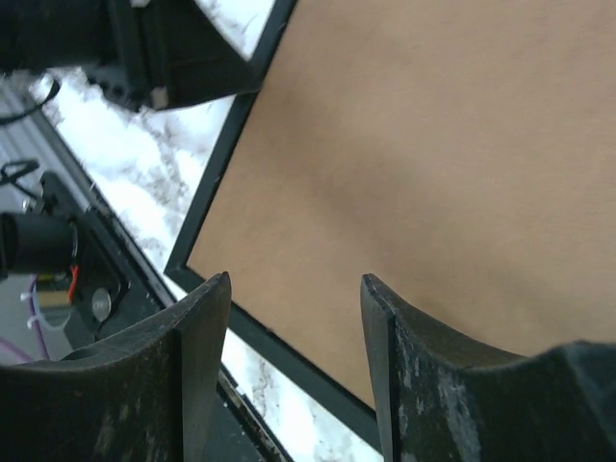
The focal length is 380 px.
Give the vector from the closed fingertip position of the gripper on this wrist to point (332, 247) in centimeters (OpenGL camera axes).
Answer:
(2.0, 1.0, -9.5)

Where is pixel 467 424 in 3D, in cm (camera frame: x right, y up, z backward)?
(2.3, -2.9, -5.6)

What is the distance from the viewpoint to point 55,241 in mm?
368

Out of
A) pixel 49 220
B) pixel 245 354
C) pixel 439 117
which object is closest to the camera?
pixel 439 117

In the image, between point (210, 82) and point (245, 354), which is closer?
point (210, 82)

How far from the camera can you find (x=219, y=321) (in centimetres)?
13.0

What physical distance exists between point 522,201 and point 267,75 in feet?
0.633

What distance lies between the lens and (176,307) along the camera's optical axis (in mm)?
109

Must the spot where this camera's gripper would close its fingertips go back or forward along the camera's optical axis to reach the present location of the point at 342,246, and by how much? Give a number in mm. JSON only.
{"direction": "forward", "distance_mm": 91}

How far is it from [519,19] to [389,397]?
203 millimetres

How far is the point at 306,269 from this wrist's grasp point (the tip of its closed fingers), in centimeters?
10.4

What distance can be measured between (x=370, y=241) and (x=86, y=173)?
34.0cm

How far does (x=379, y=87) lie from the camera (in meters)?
0.232

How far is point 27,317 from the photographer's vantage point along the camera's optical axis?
1.461 ft

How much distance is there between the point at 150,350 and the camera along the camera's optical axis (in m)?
0.077

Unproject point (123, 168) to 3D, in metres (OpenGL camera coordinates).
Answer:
(-0.186, 0.064, -0.372)

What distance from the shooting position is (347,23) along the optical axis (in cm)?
24.6

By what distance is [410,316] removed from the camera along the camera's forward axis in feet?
0.323

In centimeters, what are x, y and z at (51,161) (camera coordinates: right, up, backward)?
(-30.9, 8.6, -44.4)

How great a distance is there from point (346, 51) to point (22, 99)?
1.558ft

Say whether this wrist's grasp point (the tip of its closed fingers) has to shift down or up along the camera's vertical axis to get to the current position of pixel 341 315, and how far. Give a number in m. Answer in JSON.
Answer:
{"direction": "down", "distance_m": 0.032}

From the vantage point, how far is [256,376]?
10.97 inches

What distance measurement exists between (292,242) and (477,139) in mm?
131

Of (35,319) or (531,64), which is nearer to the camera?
(531,64)

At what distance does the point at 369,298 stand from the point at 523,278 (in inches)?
4.16

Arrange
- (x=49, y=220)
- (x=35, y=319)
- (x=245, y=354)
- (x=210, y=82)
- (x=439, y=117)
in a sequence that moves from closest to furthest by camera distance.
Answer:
1. (x=439, y=117)
2. (x=210, y=82)
3. (x=245, y=354)
4. (x=49, y=220)
5. (x=35, y=319)

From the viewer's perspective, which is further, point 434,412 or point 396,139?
point 396,139
